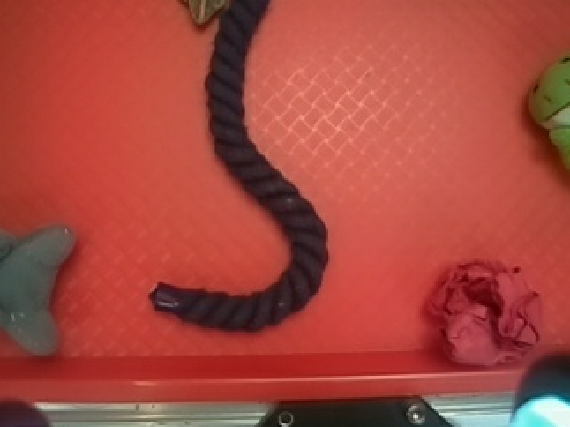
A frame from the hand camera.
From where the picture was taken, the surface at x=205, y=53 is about 27.8 cm away.
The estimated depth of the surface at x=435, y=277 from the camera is 27.0 cm.
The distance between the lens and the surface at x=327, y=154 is 27.4 cm.
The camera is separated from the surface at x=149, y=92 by 27.7 cm.
